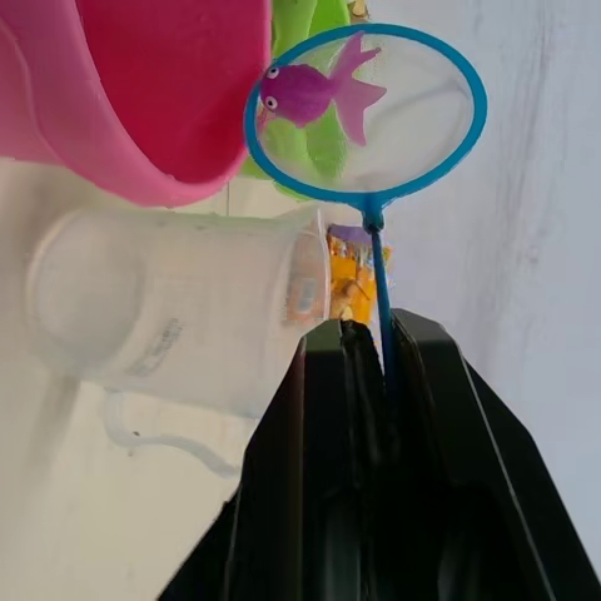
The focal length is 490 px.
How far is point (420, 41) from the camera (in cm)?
17.4
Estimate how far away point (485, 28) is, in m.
0.688
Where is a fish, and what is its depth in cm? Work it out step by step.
Location: (298, 93)
Endpoints: (278, 66), (383, 95)
Size in pixels = √((383 − 278)² + (95 − 66)²) = 109 px
True size ≈ 4.0 cm
Distance = focal length × true size / size in pixels = 490 × 4.0 / 109 = 18.0 cm
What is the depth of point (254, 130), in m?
0.165
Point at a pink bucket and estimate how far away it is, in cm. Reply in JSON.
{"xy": [19, 88], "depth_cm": 11.0}
